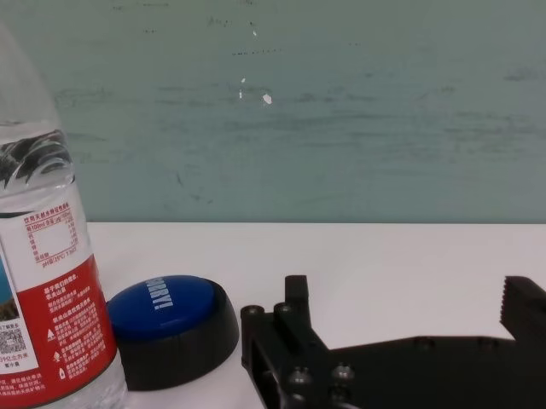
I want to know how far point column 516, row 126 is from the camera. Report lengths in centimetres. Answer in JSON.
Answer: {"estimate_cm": 43.6}
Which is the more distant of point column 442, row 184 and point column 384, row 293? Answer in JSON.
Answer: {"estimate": "point column 442, row 184"}
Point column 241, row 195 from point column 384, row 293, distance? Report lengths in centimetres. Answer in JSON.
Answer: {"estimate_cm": 20.9}
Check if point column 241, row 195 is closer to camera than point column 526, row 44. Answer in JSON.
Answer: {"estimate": false}
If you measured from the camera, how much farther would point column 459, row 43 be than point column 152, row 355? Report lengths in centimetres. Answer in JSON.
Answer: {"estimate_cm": 14.6}
